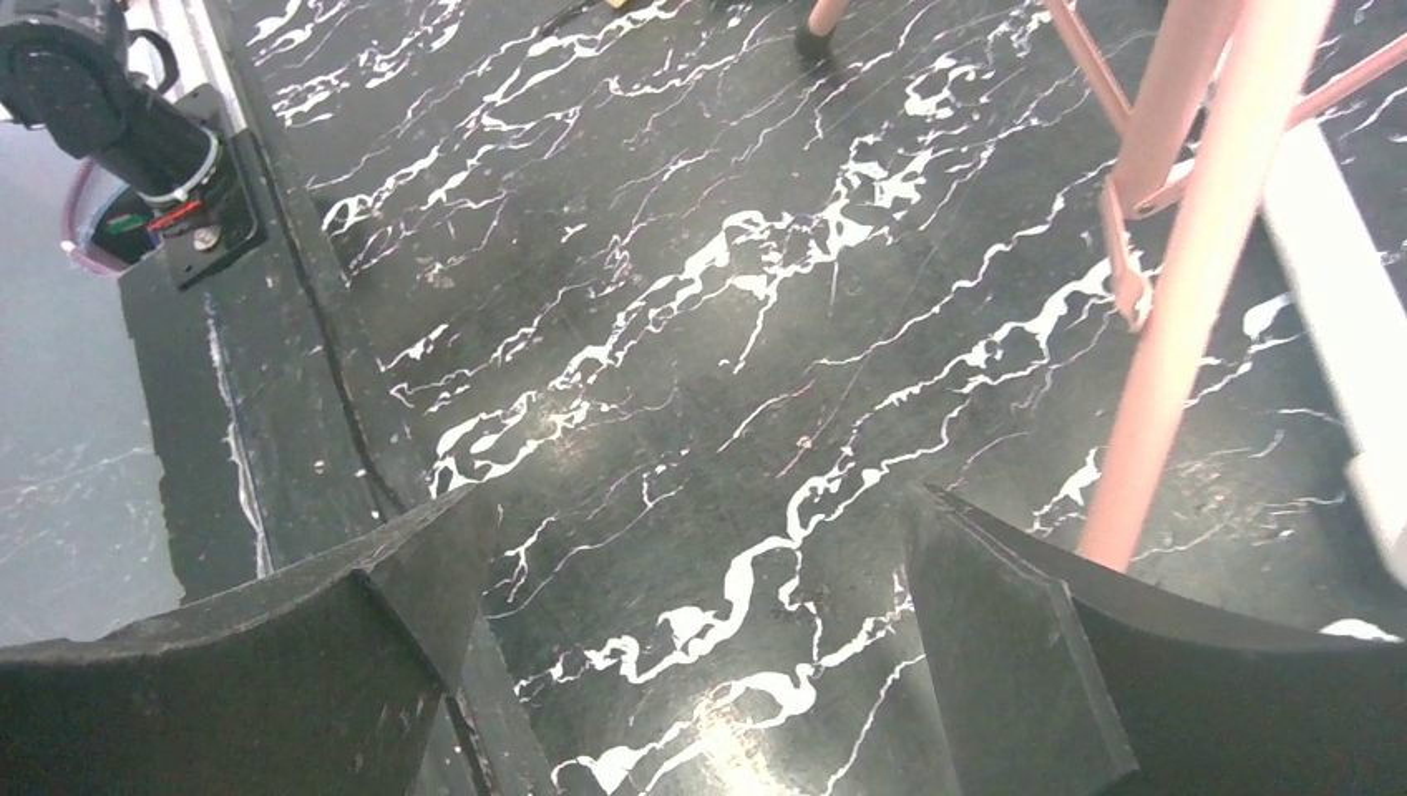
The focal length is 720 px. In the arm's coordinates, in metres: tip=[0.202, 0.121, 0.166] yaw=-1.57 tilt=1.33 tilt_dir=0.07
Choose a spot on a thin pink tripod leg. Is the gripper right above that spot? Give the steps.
Thin pink tripod leg: pixel (1276, 37)
Where the gripper would land: (800, 617)
Gap right in the image ~ 0.114 m
Gap up in the image ~ 0.063 m
Image right, in the arm's axes = (cos(yaw), sin(yaw)) = (cos(-1.57), sin(-1.57)) = (0.001, -1.000)
Image up, in the arm's axes = (-sin(yaw), cos(yaw)) = (1.000, 0.001)
Move = gap right * image right + gap up * image up = 0.114 * (0.001, -1.000) + 0.063 * (1.000, 0.001) = (0.063, -0.114) m
Goal = tip + move = (0.202, 0.121) + (0.063, -0.114) = (0.265, 0.007) m
Length of the move = sqrt(0.063**2 + (-0.114)**2) = 0.130 m
Lined up (within 0.02 m)? 0.130 >= 0.02, so no
